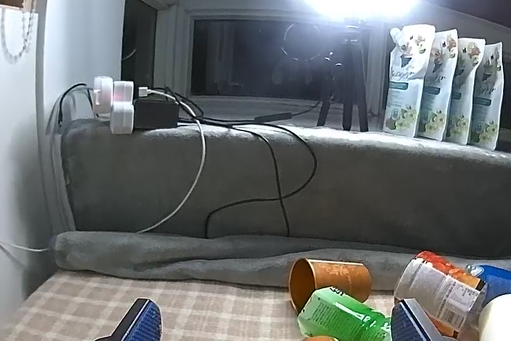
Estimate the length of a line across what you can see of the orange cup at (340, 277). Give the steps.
Real size ≈ 10.3 cm
Opposite edges: (289, 287), (369, 273)
Apparent size = √((369 - 289)² + (287 - 273)²) = 81 px
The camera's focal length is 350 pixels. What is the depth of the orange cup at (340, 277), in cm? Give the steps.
Depth = focal length · real size / apparent size = 350 · 10.3 / 81 = 44.5 cm
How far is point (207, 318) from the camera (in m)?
0.392
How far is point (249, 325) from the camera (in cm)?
38.7
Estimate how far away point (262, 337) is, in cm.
37.0
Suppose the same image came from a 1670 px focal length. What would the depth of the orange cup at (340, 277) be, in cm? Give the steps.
Depth = focal length · real size / apparent size = 1670 · 10.3 / 81 = 212.4 cm
